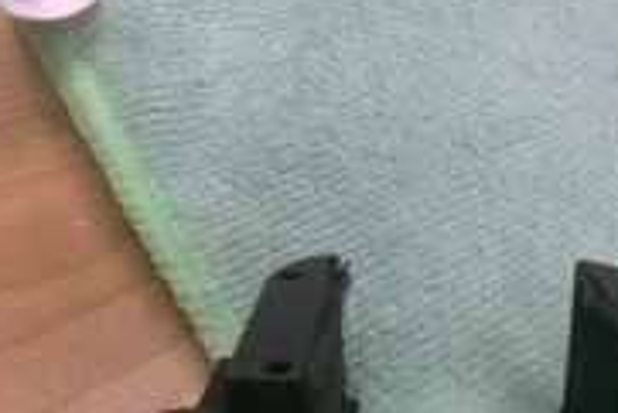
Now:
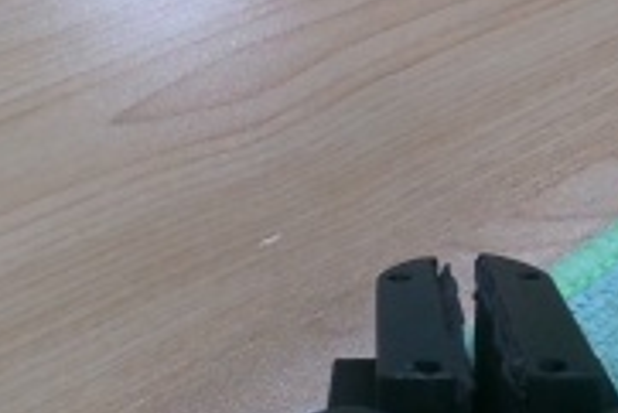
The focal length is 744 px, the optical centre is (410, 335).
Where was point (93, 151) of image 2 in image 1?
out of view
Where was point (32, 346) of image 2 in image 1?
out of view
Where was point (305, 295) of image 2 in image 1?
out of view
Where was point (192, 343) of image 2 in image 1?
out of view
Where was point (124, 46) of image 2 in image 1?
out of view
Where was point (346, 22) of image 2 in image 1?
out of view
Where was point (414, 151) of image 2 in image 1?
out of view
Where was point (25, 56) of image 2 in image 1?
out of view
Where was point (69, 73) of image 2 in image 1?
out of view
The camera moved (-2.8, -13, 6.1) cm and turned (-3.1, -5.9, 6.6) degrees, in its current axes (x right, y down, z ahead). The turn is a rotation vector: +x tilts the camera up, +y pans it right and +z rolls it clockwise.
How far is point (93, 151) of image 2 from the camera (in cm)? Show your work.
Match in image 1: out of view, so can't triangulate
Estimated depth ≈ 12.9 cm
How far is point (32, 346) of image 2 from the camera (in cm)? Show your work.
Match in image 1: out of view, so can't triangulate
Estimated depth ≈ 11.2 cm
